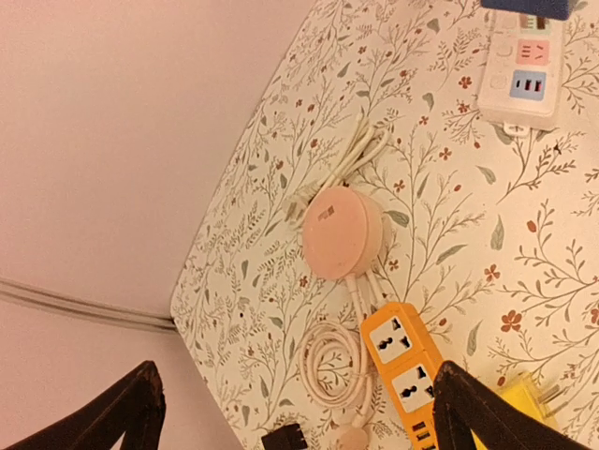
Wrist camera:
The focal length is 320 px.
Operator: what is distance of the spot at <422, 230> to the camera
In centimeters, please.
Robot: 30.3 centimeters
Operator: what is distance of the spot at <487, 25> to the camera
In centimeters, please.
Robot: 29.4 centimeters
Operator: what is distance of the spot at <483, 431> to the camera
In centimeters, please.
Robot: 6.0 centimeters
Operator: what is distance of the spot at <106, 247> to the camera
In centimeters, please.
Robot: 55.2 centimeters
